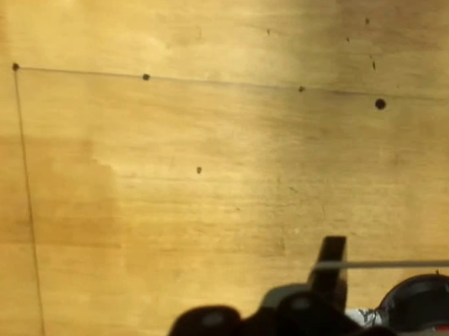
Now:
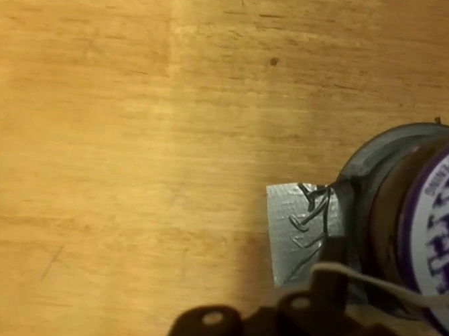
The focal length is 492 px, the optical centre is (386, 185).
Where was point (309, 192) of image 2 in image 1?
[364, 312]
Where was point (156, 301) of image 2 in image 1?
out of view
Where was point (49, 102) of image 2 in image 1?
[223, 273]
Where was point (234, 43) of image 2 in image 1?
[321, 236]
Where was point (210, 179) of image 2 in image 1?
hidden
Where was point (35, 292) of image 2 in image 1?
out of view
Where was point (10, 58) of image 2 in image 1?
[200, 252]
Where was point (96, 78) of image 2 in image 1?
[246, 260]
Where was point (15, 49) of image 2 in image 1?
[202, 246]
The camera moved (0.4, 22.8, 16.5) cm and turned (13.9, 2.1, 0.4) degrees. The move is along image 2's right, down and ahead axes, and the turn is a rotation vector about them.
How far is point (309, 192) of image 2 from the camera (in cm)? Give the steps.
In image 1: (364, 312)
Lens distortion: small
Without the rotation = (364, 312) rotated by (-13.9, -2.1, -0.4) degrees = (344, 451)
Shift in y = 451 - 192 = 259 px
Pixels from centre = 451 - 185 = 266 px
Depth = (focal length * move down - pixels from centre * move ahead) / shift = (492 * 22.8 - 266 * 16.5) / 259 = (11217.6 - 4389) / 259 = 6828.6 / 259 = 26.4 cm
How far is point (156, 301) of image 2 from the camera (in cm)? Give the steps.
In image 1: out of view, so can't triangulate
Estimated depth ≈ 24.8 cm
